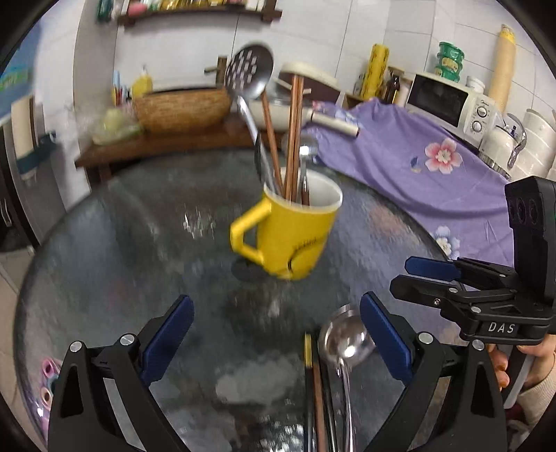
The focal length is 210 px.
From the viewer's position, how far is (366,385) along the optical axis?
0.16 metres

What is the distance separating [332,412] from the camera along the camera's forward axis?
0.457ft

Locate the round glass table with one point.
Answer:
(104, 250)

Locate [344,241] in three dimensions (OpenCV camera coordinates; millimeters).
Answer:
(104, 11, 323)

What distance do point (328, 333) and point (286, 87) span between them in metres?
0.81

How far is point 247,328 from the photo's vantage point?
198 millimetres

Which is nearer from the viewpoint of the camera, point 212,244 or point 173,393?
point 173,393

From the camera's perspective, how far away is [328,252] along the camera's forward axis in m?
0.30

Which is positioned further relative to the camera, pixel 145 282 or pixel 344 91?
pixel 344 91

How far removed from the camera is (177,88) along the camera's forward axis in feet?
2.29

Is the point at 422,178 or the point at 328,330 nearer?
the point at 328,330

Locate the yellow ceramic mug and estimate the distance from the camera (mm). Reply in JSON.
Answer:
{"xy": [292, 233], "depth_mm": 203}

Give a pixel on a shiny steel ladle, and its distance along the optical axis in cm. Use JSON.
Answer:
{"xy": [342, 339], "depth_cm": 17.0}

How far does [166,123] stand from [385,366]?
77.5cm

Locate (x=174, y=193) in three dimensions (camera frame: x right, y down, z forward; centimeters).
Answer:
(-18.8, -7.3, 35.0)

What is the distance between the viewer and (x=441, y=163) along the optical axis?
59.1 centimetres

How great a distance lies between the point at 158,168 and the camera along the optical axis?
16.17 inches

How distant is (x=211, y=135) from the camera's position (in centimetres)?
60.5

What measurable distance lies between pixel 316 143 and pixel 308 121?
0.54 m

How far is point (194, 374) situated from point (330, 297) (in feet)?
0.57
